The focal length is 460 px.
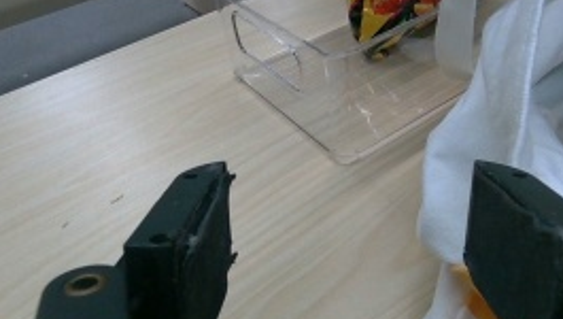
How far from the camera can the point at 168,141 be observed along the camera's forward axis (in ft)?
1.08

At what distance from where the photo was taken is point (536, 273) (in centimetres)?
7.2

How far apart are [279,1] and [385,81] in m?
0.19

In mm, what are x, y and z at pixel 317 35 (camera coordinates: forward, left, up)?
(418, -33, 112)

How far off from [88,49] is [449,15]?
1849 mm

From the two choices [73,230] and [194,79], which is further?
[194,79]

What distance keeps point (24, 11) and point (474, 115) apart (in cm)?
147.1

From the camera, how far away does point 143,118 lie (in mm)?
358

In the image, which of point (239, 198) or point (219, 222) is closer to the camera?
point (219, 222)

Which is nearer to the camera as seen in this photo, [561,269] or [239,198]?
[561,269]

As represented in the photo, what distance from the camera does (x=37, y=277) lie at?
0.26 meters

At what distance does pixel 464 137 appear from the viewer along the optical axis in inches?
6.68

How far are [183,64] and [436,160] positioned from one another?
0.947ft

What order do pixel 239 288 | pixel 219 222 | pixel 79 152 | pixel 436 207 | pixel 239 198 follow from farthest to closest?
pixel 79 152, pixel 239 198, pixel 239 288, pixel 436 207, pixel 219 222

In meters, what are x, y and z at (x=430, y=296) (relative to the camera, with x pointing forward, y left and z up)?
(0.214, -0.071, -0.065)

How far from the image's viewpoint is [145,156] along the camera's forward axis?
322 mm

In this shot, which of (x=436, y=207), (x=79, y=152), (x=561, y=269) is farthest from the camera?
(x=79, y=152)

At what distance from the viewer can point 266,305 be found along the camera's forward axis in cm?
22.3

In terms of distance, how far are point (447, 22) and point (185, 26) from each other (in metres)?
0.30

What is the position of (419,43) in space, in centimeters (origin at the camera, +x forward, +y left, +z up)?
(37.6, -11.5, 9.6)

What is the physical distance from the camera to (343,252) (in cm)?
24.0

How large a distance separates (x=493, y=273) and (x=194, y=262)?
0.185 feet

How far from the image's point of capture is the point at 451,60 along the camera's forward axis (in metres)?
0.24
